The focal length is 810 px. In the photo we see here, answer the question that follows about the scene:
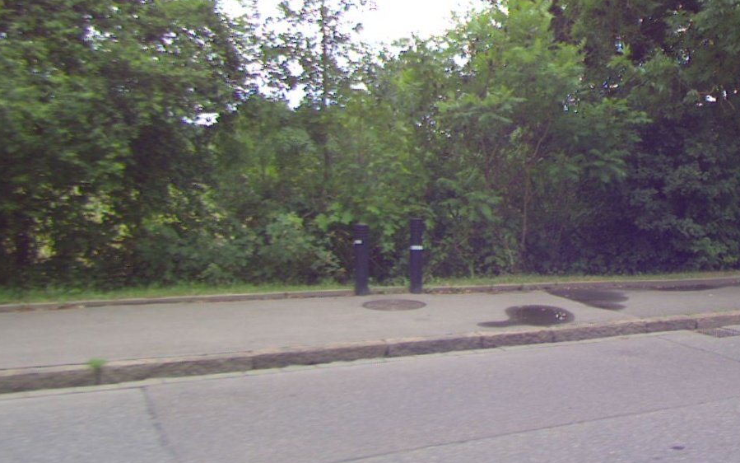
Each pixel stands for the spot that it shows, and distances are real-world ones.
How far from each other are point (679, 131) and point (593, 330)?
6.23 m

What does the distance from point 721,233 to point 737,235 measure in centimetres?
60

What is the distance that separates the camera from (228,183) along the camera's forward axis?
12049mm

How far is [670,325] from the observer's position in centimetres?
827

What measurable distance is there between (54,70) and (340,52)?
4207 millimetres

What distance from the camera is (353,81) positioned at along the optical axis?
43.4 feet

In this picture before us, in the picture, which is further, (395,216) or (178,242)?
(395,216)

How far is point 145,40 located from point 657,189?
8.25 metres

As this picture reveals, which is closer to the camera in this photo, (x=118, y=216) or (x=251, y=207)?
(x=118, y=216)

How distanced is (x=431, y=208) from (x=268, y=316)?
4143mm

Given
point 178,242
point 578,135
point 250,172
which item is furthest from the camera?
point 578,135

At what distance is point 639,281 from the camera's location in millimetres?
11084

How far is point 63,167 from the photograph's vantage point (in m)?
9.42

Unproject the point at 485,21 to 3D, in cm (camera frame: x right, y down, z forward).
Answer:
(166, -292, 1152)

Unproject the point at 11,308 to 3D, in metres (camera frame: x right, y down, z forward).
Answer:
(-3.29, 0.69, 8.50)

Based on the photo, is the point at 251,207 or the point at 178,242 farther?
the point at 251,207

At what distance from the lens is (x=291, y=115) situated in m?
11.5

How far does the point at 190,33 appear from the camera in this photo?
10302 millimetres

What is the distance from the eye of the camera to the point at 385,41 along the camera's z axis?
12.5 m

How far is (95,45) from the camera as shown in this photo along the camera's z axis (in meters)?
9.36

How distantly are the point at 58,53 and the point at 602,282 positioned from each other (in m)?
7.18

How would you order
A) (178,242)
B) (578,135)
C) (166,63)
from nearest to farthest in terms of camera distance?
(166,63)
(178,242)
(578,135)

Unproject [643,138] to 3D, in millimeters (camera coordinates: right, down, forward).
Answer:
(4718, -1532, 13432)
